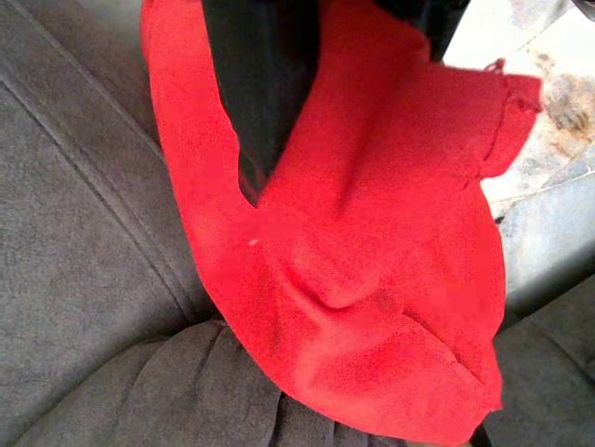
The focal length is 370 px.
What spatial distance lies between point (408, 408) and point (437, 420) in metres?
0.020

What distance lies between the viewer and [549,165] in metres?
0.706

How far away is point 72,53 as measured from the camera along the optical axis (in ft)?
0.584

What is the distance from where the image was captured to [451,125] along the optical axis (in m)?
0.054

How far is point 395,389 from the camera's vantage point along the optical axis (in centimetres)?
11.4

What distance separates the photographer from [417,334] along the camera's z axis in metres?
0.121

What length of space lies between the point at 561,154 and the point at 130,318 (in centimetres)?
80.5

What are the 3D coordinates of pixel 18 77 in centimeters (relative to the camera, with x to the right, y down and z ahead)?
(-11.6, -6.0, 15.1)

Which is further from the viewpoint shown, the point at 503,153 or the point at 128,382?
the point at 128,382

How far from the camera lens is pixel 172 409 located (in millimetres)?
130

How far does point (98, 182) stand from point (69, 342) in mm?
74

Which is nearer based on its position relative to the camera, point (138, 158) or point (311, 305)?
point (311, 305)

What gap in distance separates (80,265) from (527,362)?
82.2 cm

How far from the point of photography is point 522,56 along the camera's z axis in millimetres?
594

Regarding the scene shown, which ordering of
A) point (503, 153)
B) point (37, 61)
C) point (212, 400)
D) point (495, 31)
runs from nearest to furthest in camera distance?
point (503, 153) → point (212, 400) → point (37, 61) → point (495, 31)

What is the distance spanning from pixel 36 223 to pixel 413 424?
164mm

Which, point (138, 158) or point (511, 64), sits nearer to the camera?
point (138, 158)

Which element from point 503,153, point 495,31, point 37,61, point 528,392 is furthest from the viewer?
point 528,392

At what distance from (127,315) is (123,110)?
102 millimetres

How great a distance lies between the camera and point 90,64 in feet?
0.602

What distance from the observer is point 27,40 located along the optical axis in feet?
0.527

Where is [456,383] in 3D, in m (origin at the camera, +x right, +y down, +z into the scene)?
(0.057, 0.058, 0.132)

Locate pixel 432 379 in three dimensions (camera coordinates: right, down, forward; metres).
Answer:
(0.045, 0.053, 0.124)
